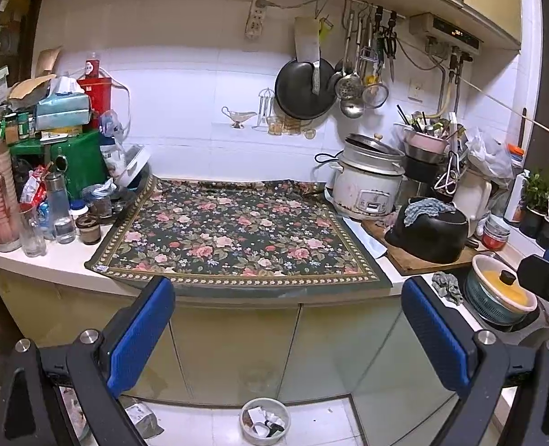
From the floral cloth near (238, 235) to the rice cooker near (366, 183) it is 45.0 centimetres.
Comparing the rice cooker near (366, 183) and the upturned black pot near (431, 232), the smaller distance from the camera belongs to the upturned black pot.
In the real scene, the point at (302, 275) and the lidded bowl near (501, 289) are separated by 57.4 centimetres, point to point.
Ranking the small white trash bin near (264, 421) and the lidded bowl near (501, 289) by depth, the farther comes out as the small white trash bin.
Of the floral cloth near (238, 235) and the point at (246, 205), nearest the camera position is the floral cloth near (238, 235).
